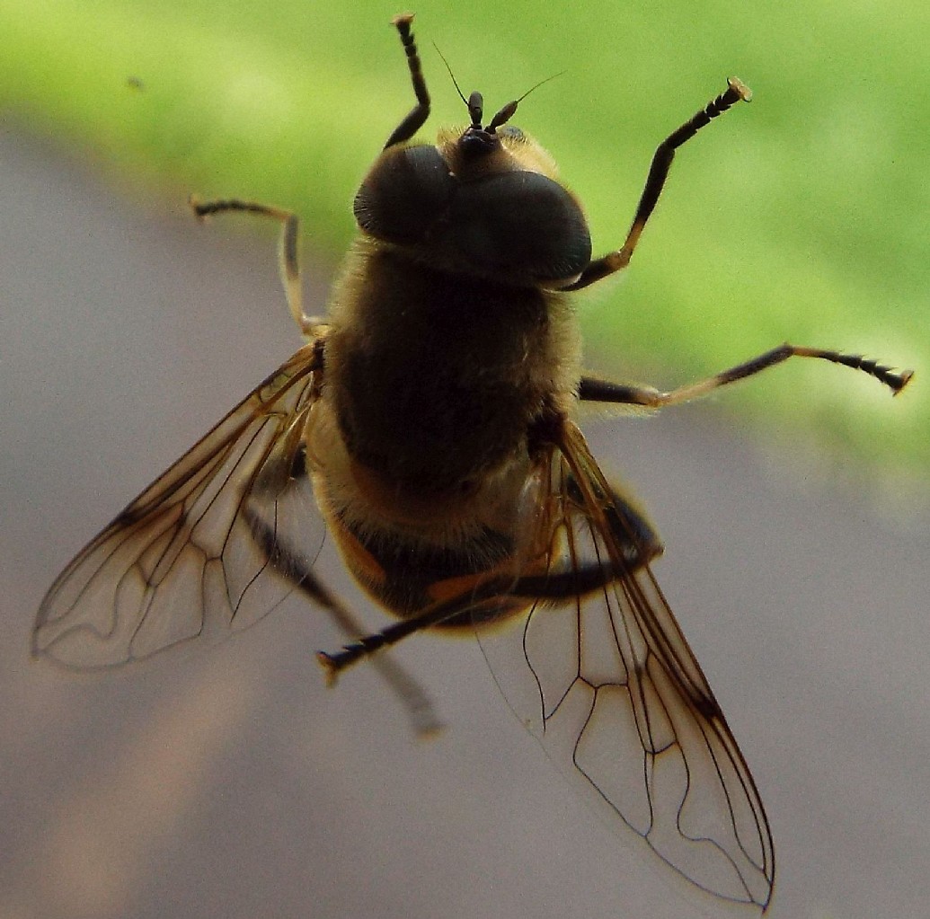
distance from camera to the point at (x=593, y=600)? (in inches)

It's roughly 1.5 inches from the lens.

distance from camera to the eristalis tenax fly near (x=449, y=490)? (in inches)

It's roughly 1.5 inches from the lens.

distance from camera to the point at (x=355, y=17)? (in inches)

It's roughly 1.9 inches from the lens.

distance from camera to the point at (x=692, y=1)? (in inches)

It's roughly 1.8 inches from the lens.

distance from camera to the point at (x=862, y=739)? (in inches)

It's roughly 1.9 inches from the lens.

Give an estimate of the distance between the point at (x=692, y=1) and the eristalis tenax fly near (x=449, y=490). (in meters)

0.016 meters

